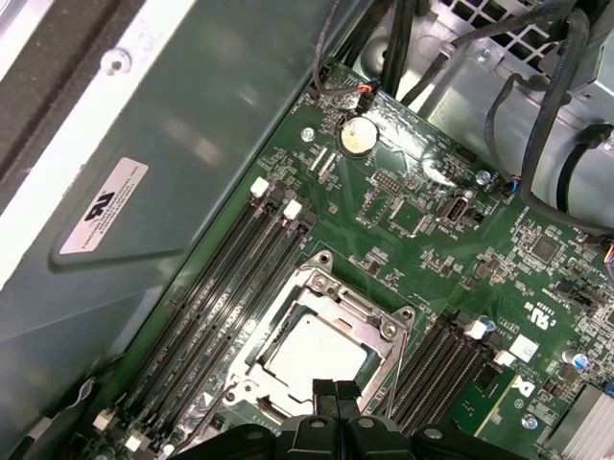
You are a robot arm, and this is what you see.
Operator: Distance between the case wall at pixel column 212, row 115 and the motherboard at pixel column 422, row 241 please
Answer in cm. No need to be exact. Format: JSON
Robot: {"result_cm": 14}
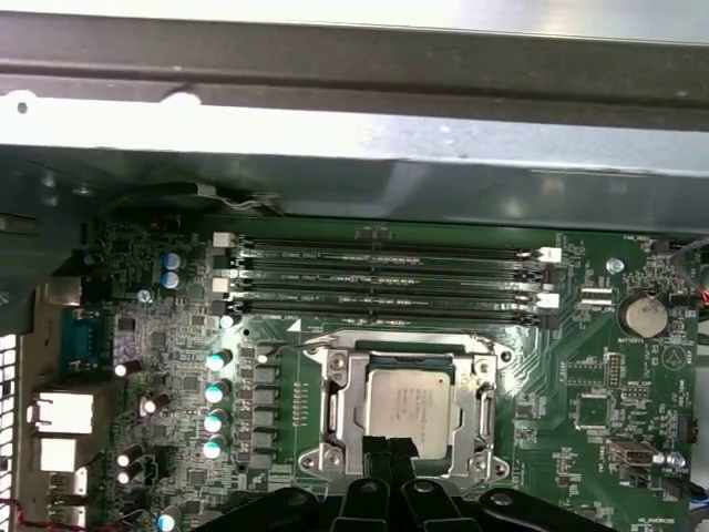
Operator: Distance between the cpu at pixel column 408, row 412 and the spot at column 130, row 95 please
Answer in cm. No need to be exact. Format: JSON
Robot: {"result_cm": 18}
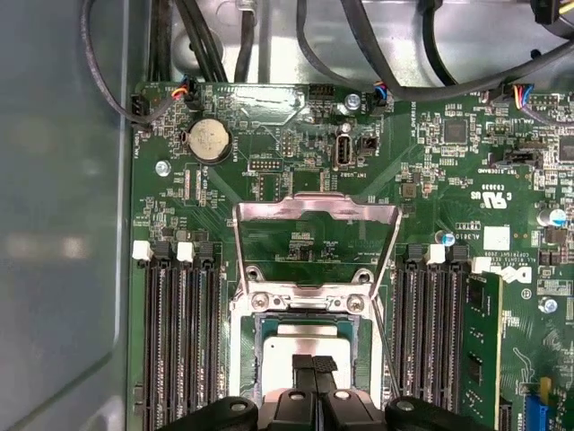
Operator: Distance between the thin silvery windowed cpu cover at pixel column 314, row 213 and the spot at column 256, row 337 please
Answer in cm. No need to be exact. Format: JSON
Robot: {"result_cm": 7}
